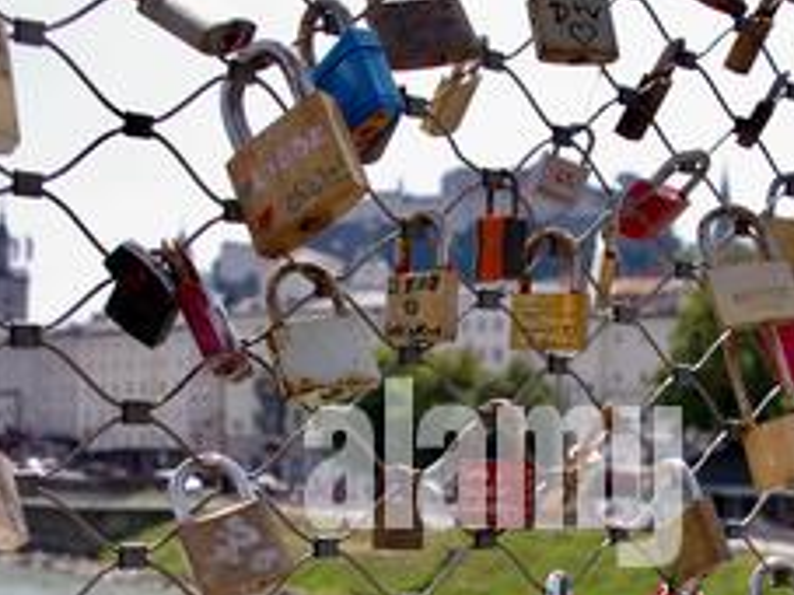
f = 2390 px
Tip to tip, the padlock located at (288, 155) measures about 7.0 centimetres.
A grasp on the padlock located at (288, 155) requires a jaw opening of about 4.3 centimetres.
